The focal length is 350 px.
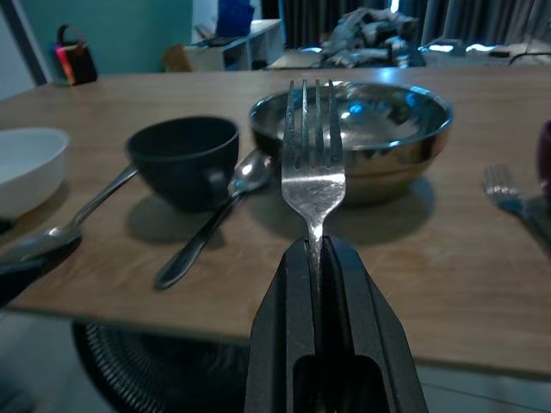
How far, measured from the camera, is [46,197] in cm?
33.6

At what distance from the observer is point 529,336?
195 millimetres

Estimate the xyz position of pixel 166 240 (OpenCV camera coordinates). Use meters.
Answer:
(-0.091, 0.031, 0.284)

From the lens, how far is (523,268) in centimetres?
23.7

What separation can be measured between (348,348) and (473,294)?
191 millimetres

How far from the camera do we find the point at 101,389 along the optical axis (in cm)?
62.1

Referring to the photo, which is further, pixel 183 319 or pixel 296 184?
pixel 183 319

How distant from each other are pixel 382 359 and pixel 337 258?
28mm

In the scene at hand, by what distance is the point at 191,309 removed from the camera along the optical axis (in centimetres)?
22.6

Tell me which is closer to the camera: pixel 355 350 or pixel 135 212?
pixel 355 350

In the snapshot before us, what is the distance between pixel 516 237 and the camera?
0.864ft

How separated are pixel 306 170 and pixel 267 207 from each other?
182mm

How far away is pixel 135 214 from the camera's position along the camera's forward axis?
1.036ft

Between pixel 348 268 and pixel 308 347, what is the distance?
0.024 m

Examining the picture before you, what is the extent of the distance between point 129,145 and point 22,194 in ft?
0.383

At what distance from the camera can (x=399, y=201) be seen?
303mm

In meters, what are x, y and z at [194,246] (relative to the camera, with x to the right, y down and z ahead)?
(-0.065, 0.035, 0.271)

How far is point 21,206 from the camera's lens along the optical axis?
1.016 ft

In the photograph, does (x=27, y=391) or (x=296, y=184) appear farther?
(x=27, y=391)

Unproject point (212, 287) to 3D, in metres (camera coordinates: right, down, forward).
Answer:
(-0.045, 0.059, 0.238)

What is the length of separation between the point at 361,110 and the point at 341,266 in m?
0.293

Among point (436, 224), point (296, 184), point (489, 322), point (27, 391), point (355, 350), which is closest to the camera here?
point (355, 350)

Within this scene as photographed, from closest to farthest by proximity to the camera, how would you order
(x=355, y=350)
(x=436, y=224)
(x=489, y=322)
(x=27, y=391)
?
1. (x=355, y=350)
2. (x=489, y=322)
3. (x=436, y=224)
4. (x=27, y=391)
